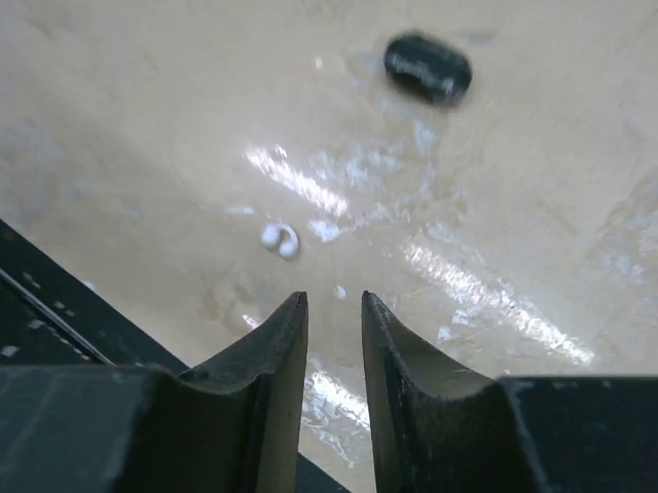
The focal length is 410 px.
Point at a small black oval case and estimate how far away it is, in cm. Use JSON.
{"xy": [422, 64], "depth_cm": 28.3}
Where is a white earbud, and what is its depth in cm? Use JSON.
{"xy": [270, 238], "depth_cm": 30.0}
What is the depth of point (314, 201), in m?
0.304
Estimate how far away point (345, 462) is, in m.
0.271
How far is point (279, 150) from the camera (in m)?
0.315
